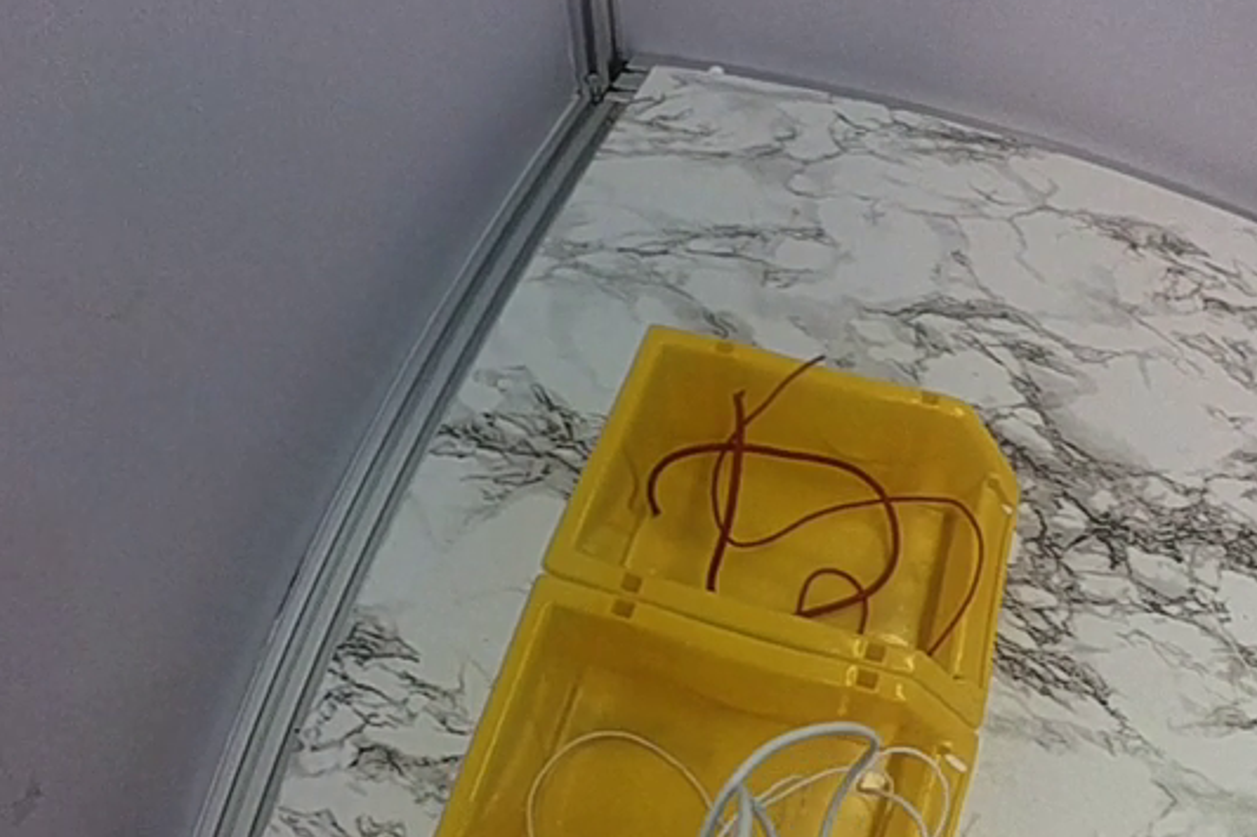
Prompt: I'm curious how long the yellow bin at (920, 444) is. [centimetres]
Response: 18.0

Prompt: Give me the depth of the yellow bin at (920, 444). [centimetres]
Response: 33.6

